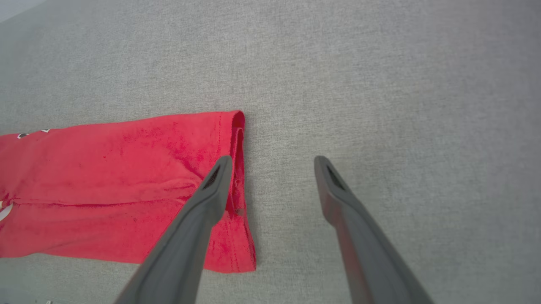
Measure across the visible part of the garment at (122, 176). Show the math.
True size ≈ 13.9 cm
Endpoints: (119, 122), (128, 262)
Size in the image = √((128 - 119)² + (262 - 122)²) = 140 px
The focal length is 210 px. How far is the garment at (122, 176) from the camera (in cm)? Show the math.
Distance from the camera = focal length × true size / size in the image = 210 × 13.9 / 140 = 20.9 cm
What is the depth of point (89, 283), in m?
0.20
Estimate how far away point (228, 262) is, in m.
0.17
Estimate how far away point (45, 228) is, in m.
0.21
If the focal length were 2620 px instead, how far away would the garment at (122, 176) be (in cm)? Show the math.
Distance from the camera = focal length × true size / size in the image = 2620 × 13.9 / 140 = 260.1 cm
